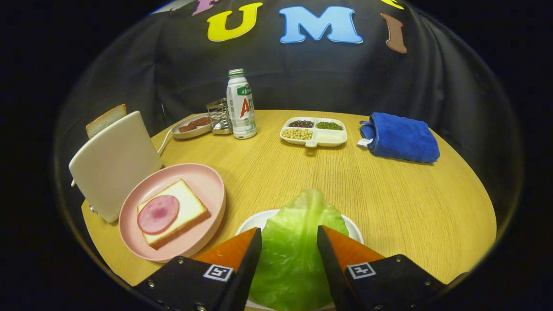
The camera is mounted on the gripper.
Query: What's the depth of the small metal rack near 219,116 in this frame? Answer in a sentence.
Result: I'd say 42.4cm.
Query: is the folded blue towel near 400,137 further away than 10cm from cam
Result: yes
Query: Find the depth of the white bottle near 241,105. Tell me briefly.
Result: Maybe 35.6cm.
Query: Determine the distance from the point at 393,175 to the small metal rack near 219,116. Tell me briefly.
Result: About 46.5cm apart.
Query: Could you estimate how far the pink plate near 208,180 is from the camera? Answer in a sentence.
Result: It's 24.5cm away.
